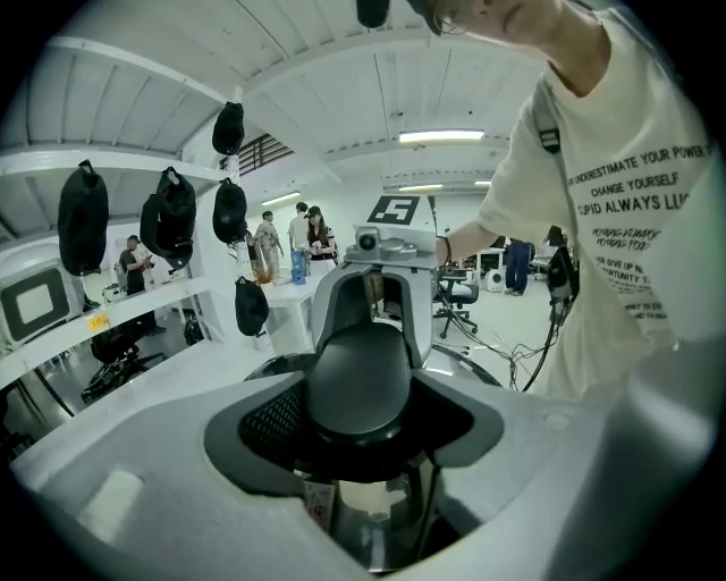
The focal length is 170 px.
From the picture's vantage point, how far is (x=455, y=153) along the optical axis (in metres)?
2.876

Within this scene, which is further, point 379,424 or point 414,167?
point 414,167

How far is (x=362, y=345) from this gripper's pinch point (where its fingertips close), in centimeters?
1.6

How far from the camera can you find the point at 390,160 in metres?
3.310

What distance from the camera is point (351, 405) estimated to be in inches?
3.17

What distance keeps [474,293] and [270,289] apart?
201.5 cm

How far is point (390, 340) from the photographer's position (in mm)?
113

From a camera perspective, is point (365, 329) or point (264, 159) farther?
point (264, 159)

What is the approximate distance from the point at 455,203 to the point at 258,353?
6.035 m

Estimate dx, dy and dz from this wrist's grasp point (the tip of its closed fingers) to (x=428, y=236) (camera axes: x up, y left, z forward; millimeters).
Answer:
(106, -63, 52)

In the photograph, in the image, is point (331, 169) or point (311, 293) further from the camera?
point (331, 169)

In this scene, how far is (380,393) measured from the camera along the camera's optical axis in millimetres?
86

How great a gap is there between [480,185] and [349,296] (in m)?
6.340

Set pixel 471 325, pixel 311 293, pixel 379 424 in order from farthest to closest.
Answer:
pixel 471 325 → pixel 311 293 → pixel 379 424

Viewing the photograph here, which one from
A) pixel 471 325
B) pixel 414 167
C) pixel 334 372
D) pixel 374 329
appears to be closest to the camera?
pixel 334 372

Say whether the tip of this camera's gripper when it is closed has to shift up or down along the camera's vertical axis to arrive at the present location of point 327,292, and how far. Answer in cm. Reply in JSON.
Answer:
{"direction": "up", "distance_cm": 5.0}

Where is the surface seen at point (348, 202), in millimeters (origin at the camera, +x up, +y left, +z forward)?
(2178, 225, 4084)

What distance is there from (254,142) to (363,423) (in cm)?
513.7

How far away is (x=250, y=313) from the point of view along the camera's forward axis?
631mm

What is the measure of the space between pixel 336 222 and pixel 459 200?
12.881ft

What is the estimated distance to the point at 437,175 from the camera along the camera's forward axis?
4059 millimetres

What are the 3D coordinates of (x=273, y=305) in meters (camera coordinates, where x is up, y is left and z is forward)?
(-0.130, 0.622, 1.200)

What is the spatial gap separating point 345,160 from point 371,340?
372.8 centimetres

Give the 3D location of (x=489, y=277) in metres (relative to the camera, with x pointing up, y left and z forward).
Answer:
(0.202, -2.446, 2.732)

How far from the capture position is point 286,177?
349.6 centimetres

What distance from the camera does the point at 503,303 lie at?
7.254 feet

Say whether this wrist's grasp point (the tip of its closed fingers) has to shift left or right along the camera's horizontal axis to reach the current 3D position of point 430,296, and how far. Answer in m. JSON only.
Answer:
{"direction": "right", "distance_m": 0.054}
